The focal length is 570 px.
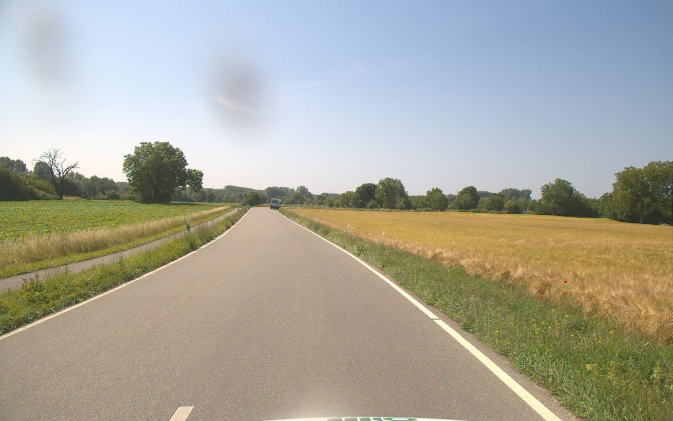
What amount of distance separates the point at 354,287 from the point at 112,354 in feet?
20.5

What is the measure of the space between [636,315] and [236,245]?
1894cm

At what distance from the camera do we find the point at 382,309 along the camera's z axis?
9001mm

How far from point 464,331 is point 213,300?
4585mm

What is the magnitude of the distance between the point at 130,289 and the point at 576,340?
28.7 ft

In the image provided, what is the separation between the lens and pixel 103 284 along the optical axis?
11310 mm

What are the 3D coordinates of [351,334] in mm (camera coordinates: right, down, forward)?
(122, 1559, 7257)

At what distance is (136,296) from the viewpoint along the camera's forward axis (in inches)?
416

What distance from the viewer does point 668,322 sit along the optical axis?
265 inches

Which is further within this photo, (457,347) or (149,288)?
(149,288)

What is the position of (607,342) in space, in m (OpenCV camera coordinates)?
(2.98, 1.45, 6.36)

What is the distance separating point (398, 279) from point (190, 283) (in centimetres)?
460

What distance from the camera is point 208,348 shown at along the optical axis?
6.52m

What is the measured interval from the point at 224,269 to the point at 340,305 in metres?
6.61

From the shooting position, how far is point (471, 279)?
12625mm

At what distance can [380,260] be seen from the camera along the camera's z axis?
52.4 feet

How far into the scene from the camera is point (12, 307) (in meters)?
8.57

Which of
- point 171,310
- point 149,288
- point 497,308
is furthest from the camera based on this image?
point 149,288

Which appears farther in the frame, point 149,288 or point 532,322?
point 149,288

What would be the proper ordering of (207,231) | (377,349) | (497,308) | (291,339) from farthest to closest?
(207,231)
(497,308)
(291,339)
(377,349)

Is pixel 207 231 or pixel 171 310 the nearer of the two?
pixel 171 310

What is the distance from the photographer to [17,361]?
6.06m

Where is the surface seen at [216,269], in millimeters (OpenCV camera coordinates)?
(-3370, 1598, 15188)
